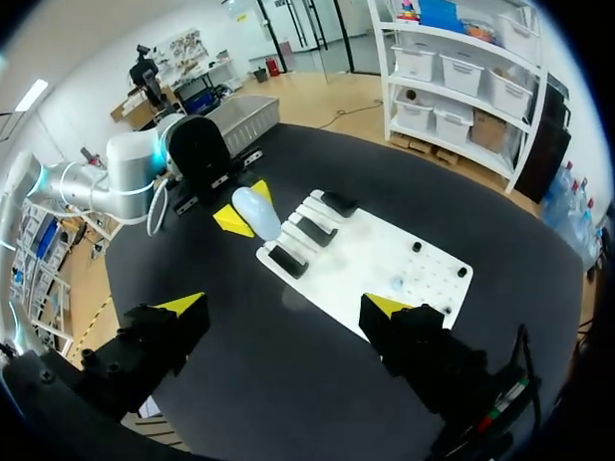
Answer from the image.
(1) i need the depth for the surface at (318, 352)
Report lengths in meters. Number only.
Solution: 0.231
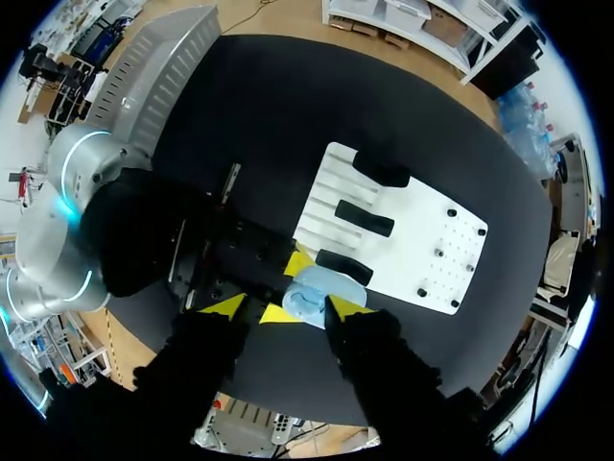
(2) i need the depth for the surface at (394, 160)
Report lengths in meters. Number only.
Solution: 0.239
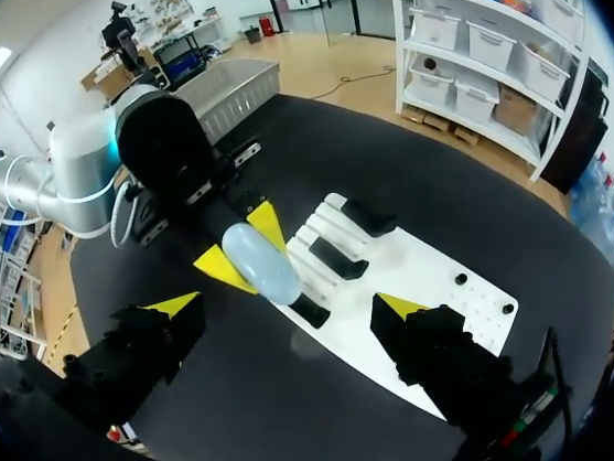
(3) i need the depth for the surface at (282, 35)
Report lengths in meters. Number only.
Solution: 2.835
